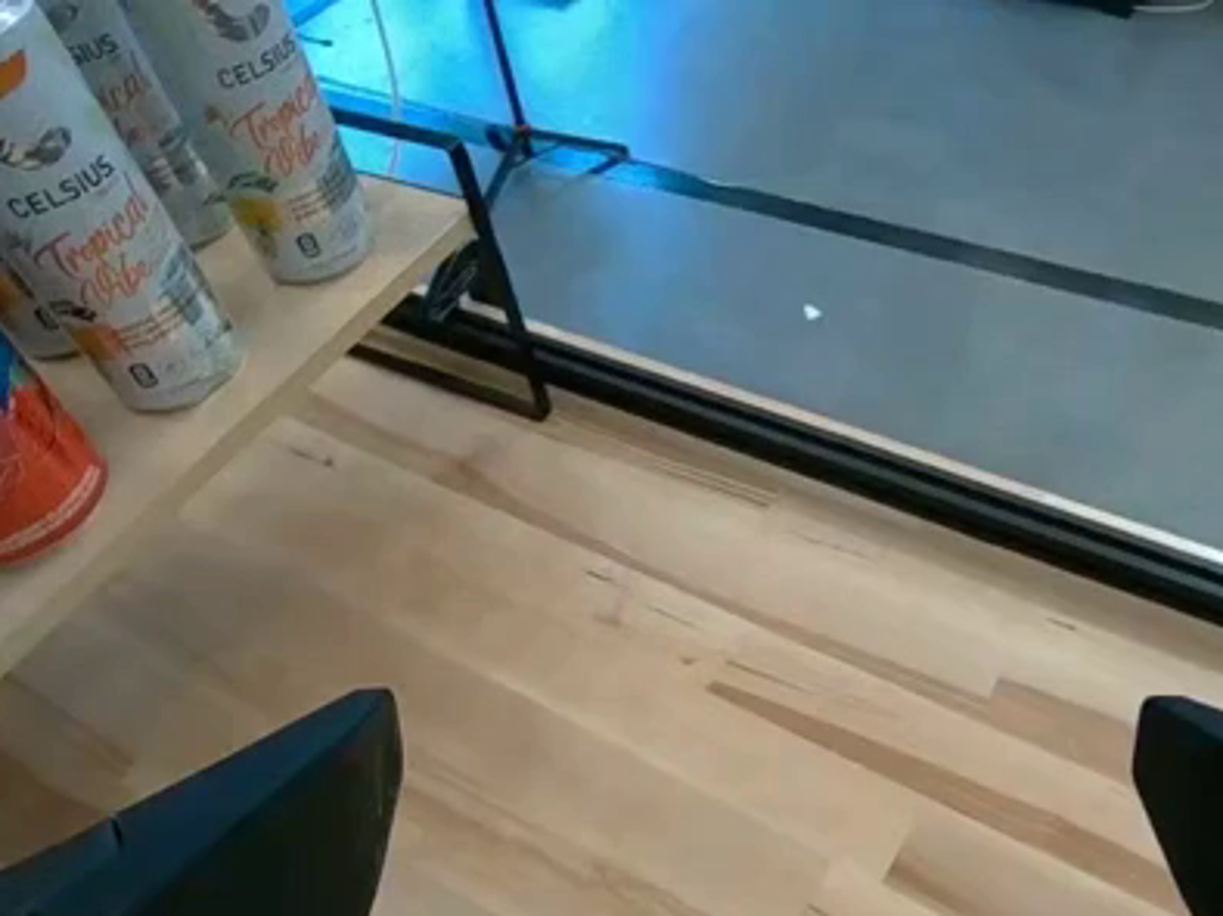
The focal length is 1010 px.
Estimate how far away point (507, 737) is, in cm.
47.7
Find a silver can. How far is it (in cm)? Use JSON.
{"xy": [302, 187], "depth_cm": 43.2}
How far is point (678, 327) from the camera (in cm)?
199.3
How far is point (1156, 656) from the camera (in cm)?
46.1
